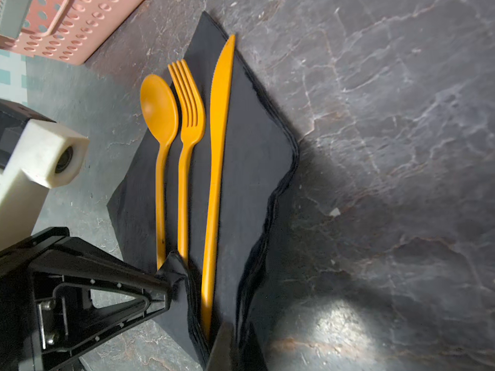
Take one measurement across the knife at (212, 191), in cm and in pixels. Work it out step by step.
Actual size ≈ 16.3 cm
Endpoints: (201, 327), (224, 45)
Size in pixels = √((224 - 201)² + (327 - 45)²) = 283 px
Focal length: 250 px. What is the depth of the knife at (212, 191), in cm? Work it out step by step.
Depth = focal length · actual size / size in pixels = 250 · 16.3 / 283 = 14.4 cm
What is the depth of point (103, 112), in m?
0.280
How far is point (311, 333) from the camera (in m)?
0.122
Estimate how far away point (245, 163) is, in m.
0.144
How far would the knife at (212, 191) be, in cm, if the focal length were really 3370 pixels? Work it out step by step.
Depth = focal length · actual size / size in pixels = 3370 · 16.3 / 283 = 194.1 cm
